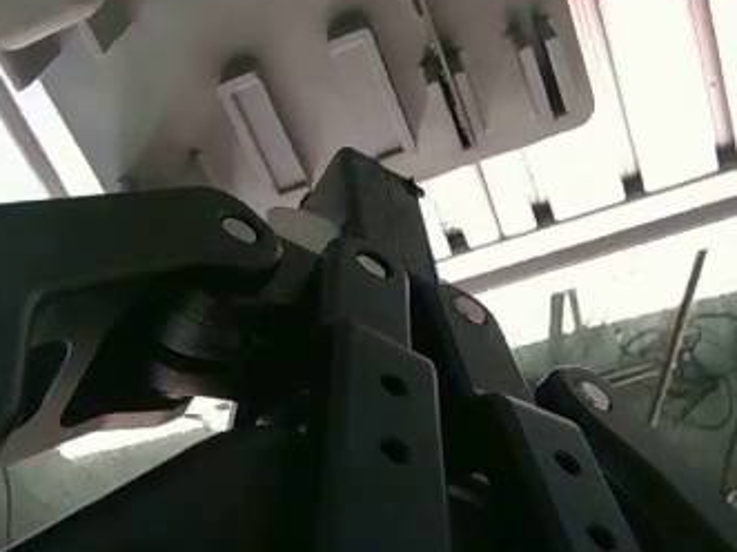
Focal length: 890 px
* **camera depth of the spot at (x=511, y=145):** 37 centimetres.
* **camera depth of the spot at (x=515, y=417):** 10 centimetres.
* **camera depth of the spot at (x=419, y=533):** 8 centimetres.
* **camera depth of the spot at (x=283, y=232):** 13 centimetres.
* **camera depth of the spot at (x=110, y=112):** 36 centimetres.
